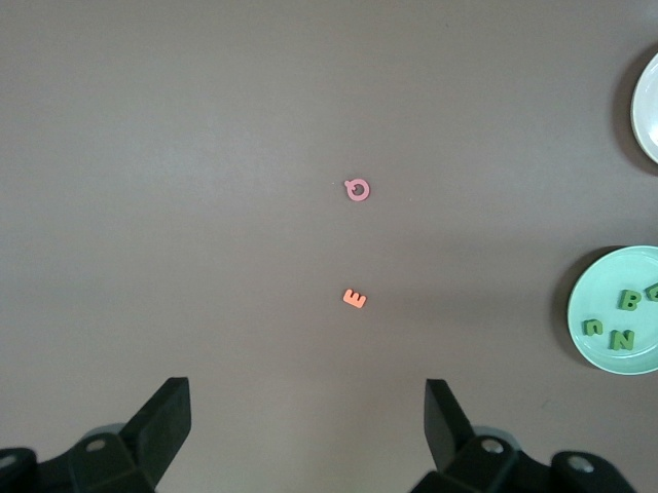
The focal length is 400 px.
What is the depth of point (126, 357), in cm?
64.8
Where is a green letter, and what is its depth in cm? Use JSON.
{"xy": [629, 300], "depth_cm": 60.5}
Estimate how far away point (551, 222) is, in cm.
60.1
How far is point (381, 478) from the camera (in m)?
0.665
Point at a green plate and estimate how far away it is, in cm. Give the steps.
Location: (604, 300)
Opposite edges: (612, 252), (612, 372)
Apparent size = 372 - 252 = 120 px
Real size ≈ 18.7 cm
Distance from the camera = focal length × real size / apparent size = 400 × 18.7 / 120 = 62.3 cm
